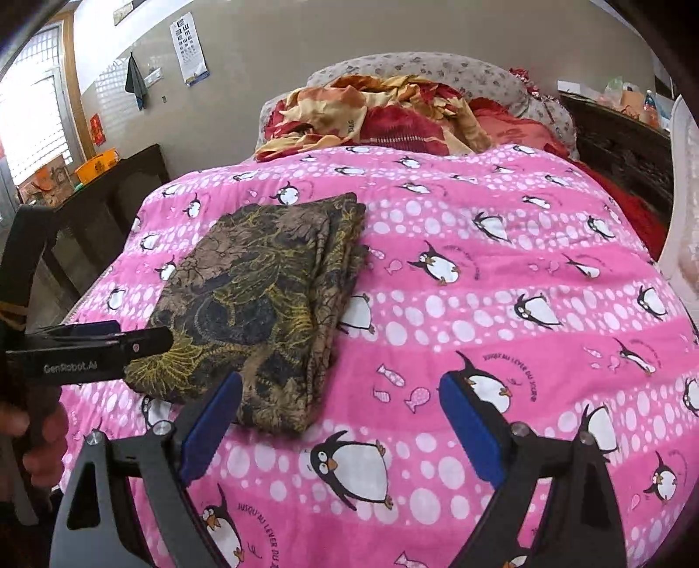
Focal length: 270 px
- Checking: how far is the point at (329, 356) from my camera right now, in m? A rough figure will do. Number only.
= 0.21
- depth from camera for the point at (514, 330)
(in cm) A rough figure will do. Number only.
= 20
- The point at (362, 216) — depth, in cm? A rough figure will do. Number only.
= 32
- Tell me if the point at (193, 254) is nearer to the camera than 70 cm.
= Yes
